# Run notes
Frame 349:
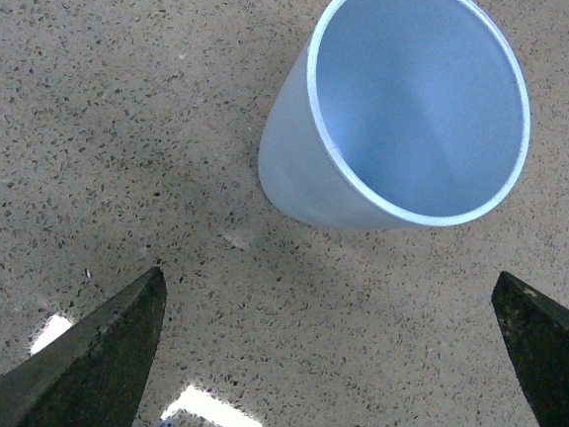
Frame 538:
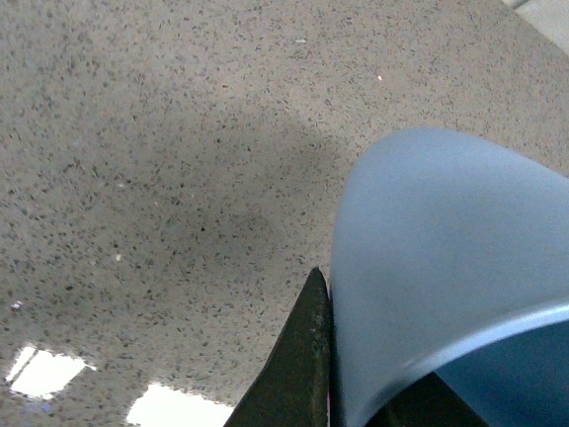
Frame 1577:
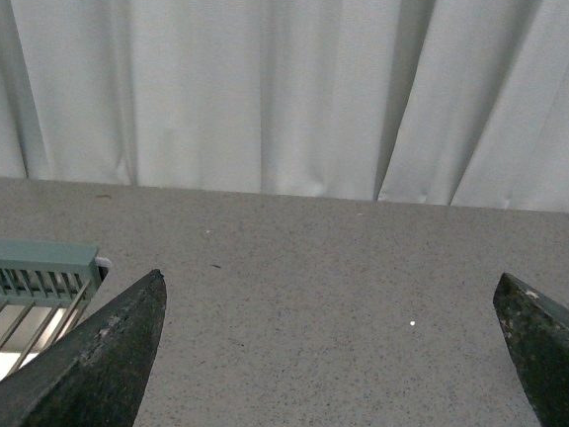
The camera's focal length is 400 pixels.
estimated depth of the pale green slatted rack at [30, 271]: 489 millimetres.
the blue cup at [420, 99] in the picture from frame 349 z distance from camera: 163 millimetres.
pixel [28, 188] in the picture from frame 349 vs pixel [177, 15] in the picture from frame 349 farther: Pixel [177, 15] in the picture from frame 349.
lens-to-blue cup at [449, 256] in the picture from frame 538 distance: 70 millimetres.
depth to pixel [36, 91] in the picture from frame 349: 175 millimetres.
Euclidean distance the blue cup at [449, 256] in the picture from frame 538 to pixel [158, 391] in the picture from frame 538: 182 millimetres.
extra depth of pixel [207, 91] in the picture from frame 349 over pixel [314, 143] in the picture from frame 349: 96 millimetres.
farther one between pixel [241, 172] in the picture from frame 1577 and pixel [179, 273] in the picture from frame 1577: Pixel [241, 172] in the picture from frame 1577.
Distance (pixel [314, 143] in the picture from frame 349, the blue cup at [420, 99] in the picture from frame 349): 81 millimetres.
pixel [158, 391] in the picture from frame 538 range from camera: 202 millimetres.
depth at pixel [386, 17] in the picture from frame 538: 300 millimetres.
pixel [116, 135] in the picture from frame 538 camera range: 211 millimetres.
